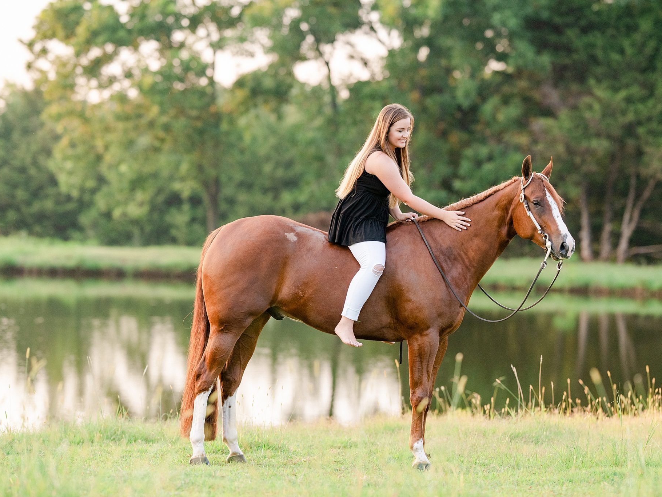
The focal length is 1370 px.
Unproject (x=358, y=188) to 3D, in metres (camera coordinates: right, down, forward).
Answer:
(0.20, -0.43, 9.79)

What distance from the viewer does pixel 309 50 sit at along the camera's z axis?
6144cm

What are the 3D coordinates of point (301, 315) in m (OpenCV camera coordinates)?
(-0.21, 0.48, 9.88)

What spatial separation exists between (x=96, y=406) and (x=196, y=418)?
8806 millimetres

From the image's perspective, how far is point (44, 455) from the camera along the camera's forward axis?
9590mm

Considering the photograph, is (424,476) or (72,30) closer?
(424,476)

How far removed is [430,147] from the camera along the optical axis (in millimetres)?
58305

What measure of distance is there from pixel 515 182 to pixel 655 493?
3.00 m

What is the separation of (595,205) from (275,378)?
37085 mm

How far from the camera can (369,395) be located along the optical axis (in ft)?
69.0

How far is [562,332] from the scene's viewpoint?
106 ft

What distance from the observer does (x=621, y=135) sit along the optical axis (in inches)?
2029

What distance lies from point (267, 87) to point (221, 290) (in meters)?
53.0

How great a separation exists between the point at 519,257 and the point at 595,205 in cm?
517

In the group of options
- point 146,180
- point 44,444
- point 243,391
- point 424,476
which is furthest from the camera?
point 146,180

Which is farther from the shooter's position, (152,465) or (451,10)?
(451,10)

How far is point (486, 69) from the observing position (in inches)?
2327

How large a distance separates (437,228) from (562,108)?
147 feet

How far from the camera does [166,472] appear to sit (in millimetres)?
8135

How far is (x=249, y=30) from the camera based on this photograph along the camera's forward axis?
2358 inches

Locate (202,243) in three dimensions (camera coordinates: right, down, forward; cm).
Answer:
(-730, -29, 7783)

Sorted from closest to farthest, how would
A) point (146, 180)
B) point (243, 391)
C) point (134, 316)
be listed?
point (243, 391), point (134, 316), point (146, 180)

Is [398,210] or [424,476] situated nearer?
[424,476]
